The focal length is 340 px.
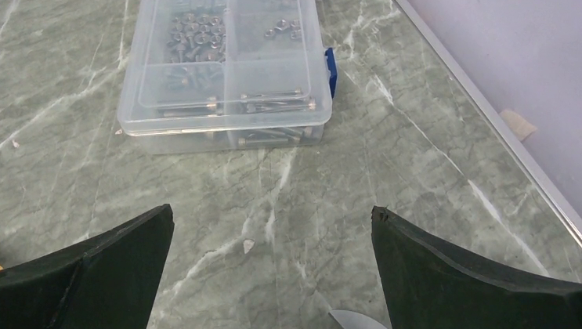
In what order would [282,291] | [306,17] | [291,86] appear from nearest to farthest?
[282,291] → [291,86] → [306,17]

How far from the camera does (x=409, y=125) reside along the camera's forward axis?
0.258 meters

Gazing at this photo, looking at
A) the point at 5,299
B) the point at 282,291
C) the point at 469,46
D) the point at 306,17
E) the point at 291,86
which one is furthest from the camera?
the point at 469,46

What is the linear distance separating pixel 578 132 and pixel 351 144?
156mm

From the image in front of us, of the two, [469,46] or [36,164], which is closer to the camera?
[36,164]

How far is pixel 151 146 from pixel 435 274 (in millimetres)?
202

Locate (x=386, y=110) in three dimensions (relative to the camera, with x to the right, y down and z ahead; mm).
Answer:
(74, -42, 265)

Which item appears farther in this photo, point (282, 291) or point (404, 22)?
point (404, 22)

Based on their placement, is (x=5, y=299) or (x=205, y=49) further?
(x=205, y=49)

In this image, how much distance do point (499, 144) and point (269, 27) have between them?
0.191m

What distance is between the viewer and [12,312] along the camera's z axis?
0.061m

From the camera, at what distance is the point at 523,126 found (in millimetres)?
279

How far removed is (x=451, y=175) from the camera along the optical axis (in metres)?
0.238

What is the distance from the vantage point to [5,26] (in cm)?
31.0

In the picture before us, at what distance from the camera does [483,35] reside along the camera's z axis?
29.3cm

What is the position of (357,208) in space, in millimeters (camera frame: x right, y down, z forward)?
(44, 29, 225)

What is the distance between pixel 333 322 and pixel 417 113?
0.165 metres

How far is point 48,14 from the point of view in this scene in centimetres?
31.9

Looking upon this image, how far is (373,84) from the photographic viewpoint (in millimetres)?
277

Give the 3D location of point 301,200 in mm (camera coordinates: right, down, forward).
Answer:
(7, 24, 228)

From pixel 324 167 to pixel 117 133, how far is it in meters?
0.157

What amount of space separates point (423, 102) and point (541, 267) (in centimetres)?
13.6

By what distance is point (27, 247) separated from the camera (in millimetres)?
209
